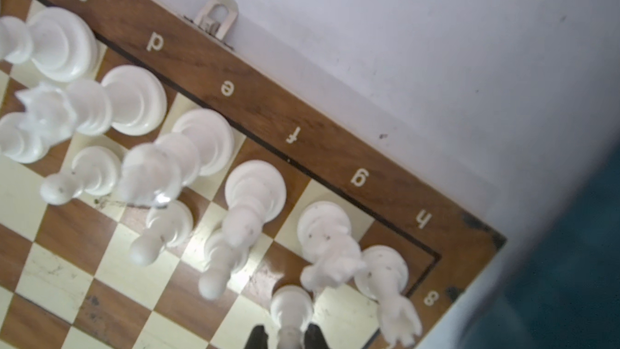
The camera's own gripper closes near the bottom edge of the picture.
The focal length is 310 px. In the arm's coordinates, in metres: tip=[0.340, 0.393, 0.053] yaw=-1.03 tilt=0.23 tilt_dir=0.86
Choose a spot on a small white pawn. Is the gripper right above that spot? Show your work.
Small white pawn: at (291, 309)
Going straight down, the gripper lands at: (279, 342)
Error right in the picture ~ 0.003 m
Error up in the picture ~ 0.004 m
Picture right, in the arm's axes = (cos(yaw), sin(yaw)) = (cos(-1.03), sin(-1.03)) = (0.515, -0.857)
Picture up, in the arm's axes = (-sin(yaw), cos(yaw)) = (0.857, 0.515)
Move = error right * picture right + error up * picture up = 0.003 * (0.515, -0.857) + 0.004 * (0.857, 0.515) = (0.005, -0.001) m
New position = tip + move = (0.340, 0.393) + (0.005, -0.001) = (0.345, 0.392) m
Distance to move = sqrt(0.005**2 + (-0.001)**2) = 0.005 m
Lined up (within 0.02 m)? 0.005 < 0.02, so yes
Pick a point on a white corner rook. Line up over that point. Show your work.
White corner rook: at (383, 271)
Going straight down, the gripper lands at: (279, 342)
Error right in the picture ~ 0.032 m
Error up in the picture ~ 0.017 m
Picture right, in the arm's axes = (cos(yaw), sin(yaw)) = (cos(-1.03), sin(-1.03)) = (0.515, -0.857)
Picture up, in the arm's axes = (-sin(yaw), cos(yaw)) = (0.857, 0.515)
Move = error right * picture right + error up * picture up = 0.032 * (0.515, -0.857) + 0.017 * (0.857, 0.515) = (0.031, -0.019) m
New position = tip + move = (0.340, 0.393) + (0.031, -0.019) = (0.371, 0.374) m
Distance to move = sqrt(0.031**2 + (-0.019)**2) = 0.036 m
Lined up before the move (within 0.02 m)? 0.036 >= 0.02, so no
